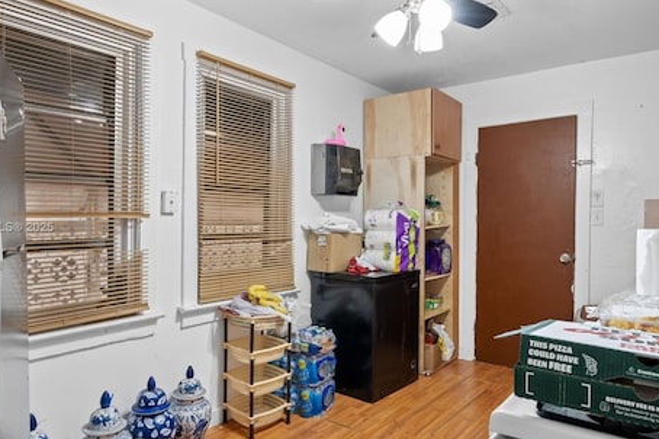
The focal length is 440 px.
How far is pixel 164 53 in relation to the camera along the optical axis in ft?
7.86

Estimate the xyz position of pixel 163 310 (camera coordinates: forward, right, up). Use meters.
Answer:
(2.36, -0.90, -0.49)

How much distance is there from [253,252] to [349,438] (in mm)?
1259

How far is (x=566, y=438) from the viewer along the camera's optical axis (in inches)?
29.2

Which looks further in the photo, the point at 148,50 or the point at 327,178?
the point at 327,178

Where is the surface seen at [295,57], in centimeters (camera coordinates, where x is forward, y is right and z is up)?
(320, -25, 118)

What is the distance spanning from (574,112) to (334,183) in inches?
77.3

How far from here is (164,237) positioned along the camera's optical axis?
238 cm

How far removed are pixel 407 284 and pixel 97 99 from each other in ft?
7.57

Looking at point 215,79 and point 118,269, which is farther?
point 215,79

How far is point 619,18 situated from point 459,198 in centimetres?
175

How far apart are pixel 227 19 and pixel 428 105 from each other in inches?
63.9

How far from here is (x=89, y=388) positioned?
2042mm

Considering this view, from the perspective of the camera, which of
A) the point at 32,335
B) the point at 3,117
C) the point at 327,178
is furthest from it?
the point at 327,178

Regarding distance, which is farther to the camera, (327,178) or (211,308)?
(327,178)

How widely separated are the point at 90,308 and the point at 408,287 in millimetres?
2117

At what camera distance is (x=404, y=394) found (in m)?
3.09

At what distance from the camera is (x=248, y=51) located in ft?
9.39

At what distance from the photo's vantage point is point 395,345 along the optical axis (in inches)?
123

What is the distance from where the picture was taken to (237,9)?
2.60m

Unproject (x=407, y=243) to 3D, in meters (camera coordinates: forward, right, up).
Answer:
(3.30, 0.59, -0.18)

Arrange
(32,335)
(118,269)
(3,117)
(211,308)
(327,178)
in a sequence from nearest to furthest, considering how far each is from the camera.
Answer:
(3,117) < (32,335) < (118,269) < (211,308) < (327,178)

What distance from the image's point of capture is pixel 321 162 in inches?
128
